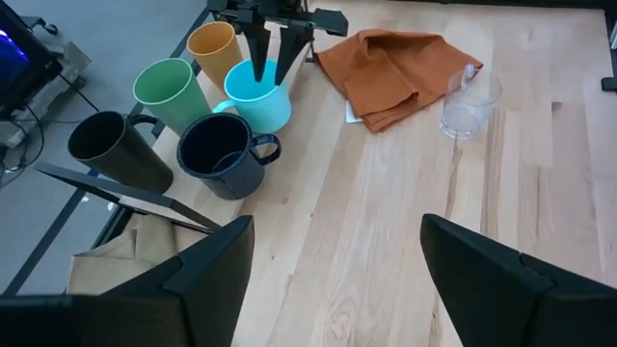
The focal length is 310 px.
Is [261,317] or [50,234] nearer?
[261,317]

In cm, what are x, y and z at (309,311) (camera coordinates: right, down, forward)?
(-0.1, 18.0, 41.4)

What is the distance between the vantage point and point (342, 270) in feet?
1.43

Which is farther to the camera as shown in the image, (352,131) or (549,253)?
(352,131)

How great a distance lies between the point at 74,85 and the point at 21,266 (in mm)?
1258

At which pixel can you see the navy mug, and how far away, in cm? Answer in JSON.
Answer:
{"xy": [223, 156], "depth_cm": 48.0}

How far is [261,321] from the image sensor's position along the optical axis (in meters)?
0.42

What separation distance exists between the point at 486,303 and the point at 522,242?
0.43 metres

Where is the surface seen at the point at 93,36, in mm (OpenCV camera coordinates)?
(-1685, -1091, 2402)

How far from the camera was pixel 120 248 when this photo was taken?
0.47 metres

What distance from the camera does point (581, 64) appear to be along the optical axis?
54.4cm

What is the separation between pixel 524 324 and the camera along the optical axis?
6.2cm

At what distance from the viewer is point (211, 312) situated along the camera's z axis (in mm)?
72

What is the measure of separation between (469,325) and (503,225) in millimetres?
420

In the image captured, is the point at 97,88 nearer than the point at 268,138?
No

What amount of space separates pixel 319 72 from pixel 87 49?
2.52 m

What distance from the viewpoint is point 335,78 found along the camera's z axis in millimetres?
600

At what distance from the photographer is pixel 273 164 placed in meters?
0.54
